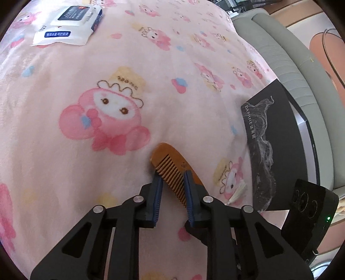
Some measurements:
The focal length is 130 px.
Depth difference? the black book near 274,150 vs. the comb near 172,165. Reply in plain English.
Close to 60 mm.
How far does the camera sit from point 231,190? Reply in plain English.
Around 179 mm.
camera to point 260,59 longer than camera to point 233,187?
Yes.
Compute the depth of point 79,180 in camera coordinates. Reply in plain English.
Estimated at 78 mm.
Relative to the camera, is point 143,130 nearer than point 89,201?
No.
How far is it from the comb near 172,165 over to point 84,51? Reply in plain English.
It comes to 169 mm.
